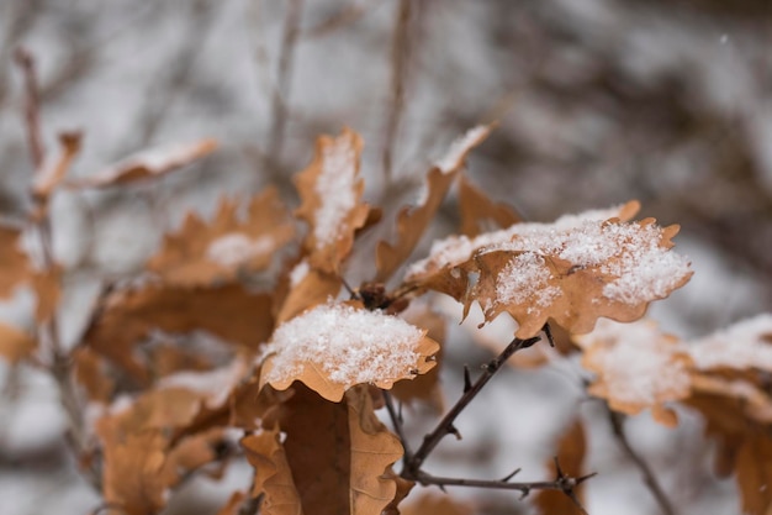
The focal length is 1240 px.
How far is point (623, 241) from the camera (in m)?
0.35
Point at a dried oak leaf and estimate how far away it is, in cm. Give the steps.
Location: (559, 271)
Edge pixels: (406, 278), (687, 263)
Apparent span = √((687 - 406)² + (278 - 263)²) = 281 px
True span ≈ 8.0 cm
Distance from the camera = focal length × true span / apparent span = 1240 × 8.0 / 281 = 35.3 cm
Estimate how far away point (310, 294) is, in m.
0.42
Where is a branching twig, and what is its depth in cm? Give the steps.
Location: (460, 406)
Edge pixels: (402, 476), (534, 336)
Apparent span = √((534 - 402)² + (476 - 336)²) = 192 px
True span ≈ 6.1 cm
Distance from the camera = focal length × true span / apparent span = 1240 × 6.1 / 192 = 39.4 cm
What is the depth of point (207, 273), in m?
0.52
